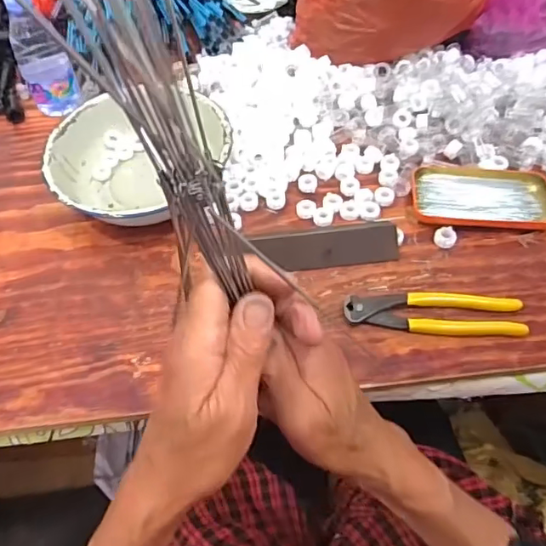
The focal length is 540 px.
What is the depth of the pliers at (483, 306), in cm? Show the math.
Edge pixels: (345, 320), (526, 323)
Actual span across the view ≈ 17.6 cm
Span in pixels = √((526 - 345)² + (323 - 320)²) = 181 px
Depth = focal length · actual span / span in pixels = 540 · 17.6 / 181 = 52.5 cm
